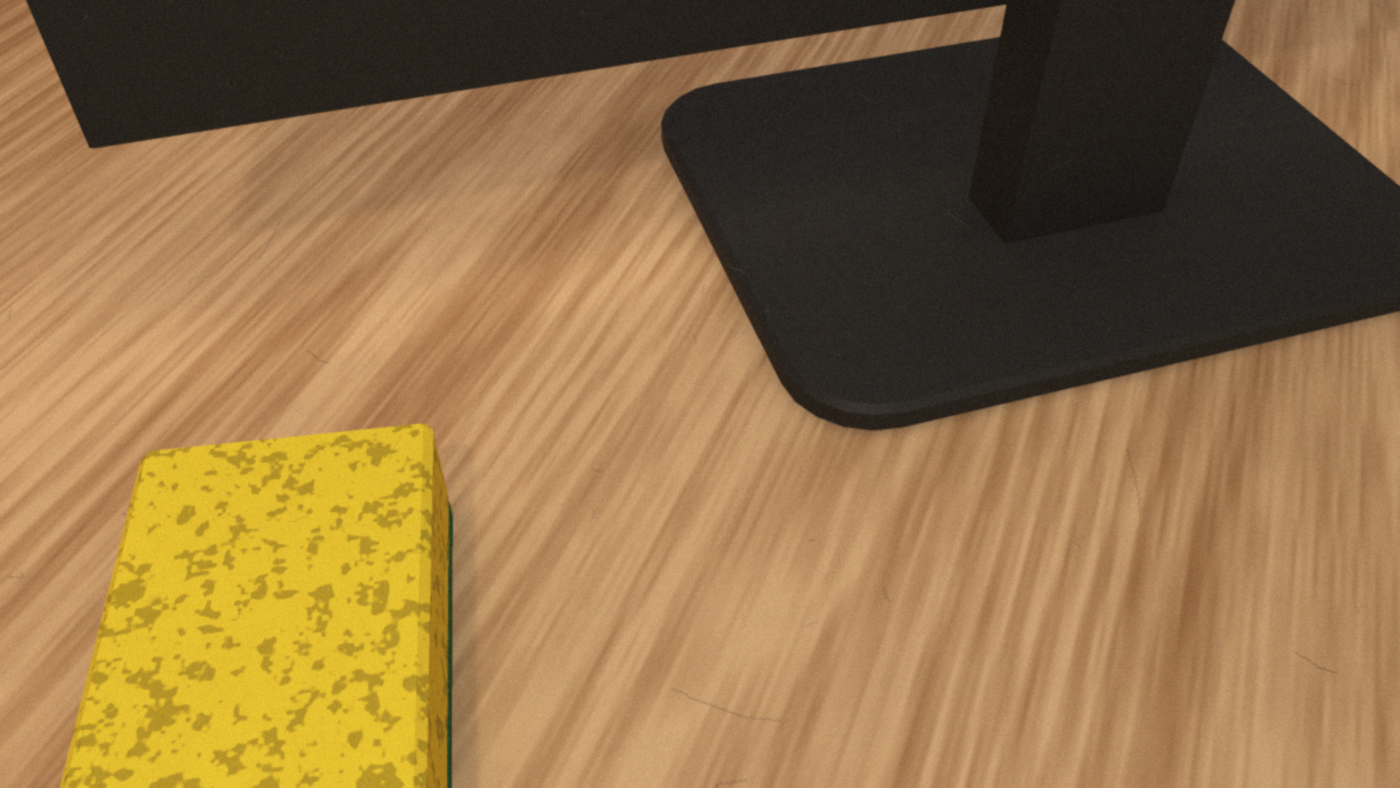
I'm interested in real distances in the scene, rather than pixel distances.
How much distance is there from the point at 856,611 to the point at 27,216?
299mm

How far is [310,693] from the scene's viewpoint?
22.9 cm

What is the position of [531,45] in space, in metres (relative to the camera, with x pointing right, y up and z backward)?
(-0.042, 0.088, -0.301)

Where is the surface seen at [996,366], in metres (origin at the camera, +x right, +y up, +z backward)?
(0.081, 0.008, -0.327)

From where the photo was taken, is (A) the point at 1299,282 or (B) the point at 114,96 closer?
(B) the point at 114,96

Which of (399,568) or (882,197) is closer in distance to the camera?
(399,568)

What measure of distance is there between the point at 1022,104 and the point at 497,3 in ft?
0.486

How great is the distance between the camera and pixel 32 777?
0.253 m

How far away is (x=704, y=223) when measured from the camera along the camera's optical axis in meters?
0.379

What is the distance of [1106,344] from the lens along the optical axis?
333 mm

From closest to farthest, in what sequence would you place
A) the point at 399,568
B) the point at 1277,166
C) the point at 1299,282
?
the point at 399,568 < the point at 1299,282 < the point at 1277,166

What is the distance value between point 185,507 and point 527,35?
13.9 centimetres

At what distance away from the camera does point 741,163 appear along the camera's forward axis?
394 mm

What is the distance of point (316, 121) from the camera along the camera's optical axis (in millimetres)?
429

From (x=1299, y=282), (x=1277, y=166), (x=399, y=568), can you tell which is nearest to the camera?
(x=399, y=568)

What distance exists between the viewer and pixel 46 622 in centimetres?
28.1

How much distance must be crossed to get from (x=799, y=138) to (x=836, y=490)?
0.146 metres

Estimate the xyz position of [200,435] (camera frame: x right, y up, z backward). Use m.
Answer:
(-0.135, -0.011, -0.322)

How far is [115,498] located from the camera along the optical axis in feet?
1.007

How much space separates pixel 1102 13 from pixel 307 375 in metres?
0.238

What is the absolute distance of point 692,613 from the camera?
0.282 m

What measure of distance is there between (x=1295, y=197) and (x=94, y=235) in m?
0.384

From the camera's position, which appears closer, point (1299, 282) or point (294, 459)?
point (294, 459)
